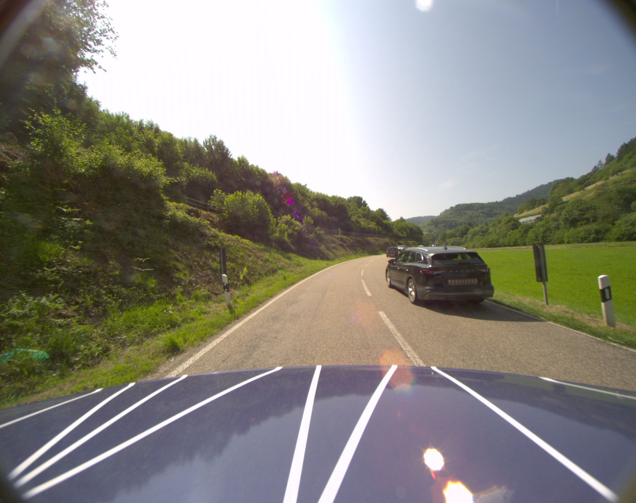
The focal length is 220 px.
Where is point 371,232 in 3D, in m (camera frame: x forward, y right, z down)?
(57.58, 13.36, -5.40)

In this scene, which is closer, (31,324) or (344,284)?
(31,324)

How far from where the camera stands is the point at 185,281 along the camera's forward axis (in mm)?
6767

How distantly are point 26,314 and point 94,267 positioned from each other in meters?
1.76

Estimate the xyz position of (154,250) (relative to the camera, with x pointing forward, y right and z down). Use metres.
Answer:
(6.92, -5.11, -0.12)

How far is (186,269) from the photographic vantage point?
24.5 ft

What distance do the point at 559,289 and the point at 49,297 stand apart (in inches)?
968

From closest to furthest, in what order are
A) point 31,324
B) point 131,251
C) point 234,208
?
point 31,324 → point 131,251 → point 234,208

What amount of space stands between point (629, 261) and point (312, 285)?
37947mm

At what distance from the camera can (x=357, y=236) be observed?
50767 millimetres

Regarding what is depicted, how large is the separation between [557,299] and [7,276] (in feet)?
69.3

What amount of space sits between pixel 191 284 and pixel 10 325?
3866 mm

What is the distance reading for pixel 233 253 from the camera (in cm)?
1059

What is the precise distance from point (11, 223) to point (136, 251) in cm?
217

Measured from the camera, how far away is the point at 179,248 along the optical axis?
8050mm

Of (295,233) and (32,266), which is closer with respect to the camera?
(32,266)

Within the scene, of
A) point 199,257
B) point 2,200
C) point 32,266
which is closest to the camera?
point 32,266

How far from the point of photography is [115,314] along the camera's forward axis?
14.7ft

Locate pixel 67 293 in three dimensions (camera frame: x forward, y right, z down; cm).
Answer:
(412, -465, 73)

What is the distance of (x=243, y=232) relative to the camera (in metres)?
17.5

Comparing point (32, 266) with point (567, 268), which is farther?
point (567, 268)

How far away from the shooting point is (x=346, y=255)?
114 feet

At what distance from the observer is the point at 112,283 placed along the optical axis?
499cm
